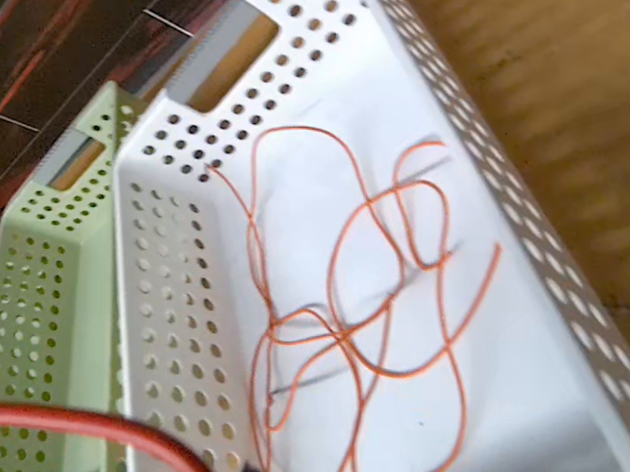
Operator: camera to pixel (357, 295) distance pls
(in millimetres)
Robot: 338 mm.
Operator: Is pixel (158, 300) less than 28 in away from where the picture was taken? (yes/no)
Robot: Yes.
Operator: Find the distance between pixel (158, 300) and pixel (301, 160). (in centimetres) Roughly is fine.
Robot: 12 cm.
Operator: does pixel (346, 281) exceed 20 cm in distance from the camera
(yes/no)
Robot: Yes.
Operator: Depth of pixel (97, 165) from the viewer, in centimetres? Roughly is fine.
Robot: 52 cm.
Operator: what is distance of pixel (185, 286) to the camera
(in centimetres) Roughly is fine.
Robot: 38 cm.
